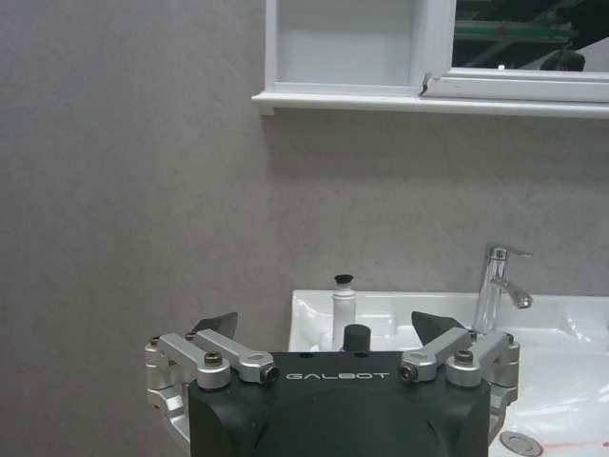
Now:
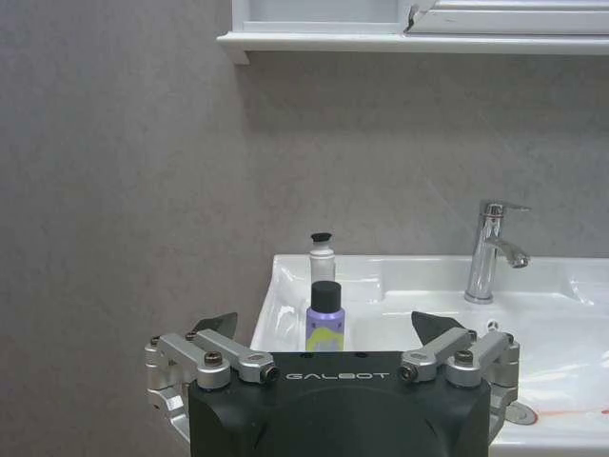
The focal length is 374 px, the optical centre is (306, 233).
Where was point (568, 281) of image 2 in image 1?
[566, 319]
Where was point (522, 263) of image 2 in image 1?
[526, 304]
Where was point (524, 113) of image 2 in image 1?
[524, 164]
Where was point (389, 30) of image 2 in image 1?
[405, 94]
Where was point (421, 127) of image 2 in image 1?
[430, 175]
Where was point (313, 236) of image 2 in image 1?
[337, 278]
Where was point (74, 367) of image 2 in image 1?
[96, 395]
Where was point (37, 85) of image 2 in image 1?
[78, 130]
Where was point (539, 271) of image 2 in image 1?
[540, 310]
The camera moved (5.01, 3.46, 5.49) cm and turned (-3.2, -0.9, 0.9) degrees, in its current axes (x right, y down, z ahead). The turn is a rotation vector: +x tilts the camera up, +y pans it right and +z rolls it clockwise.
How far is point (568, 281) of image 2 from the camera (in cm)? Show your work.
Match in image 1: (566, 319)
Lens distortion: small
With the camera's turn undone = (566, 319) rotated by (3.2, 0.9, -0.9) degrees = (573, 294)
Parallax in y = 294 - 281 = 13 px
Pixels from centre = 294 - 233 = 61 px
Depth = (focal length * move down - pixels from centre * move ahead) / parallax = (374 * 3.46 - 61 * 5.49) / 13 = (1294.04 - 334.89) / 13 = 959.15 / 13 = 73.8 cm
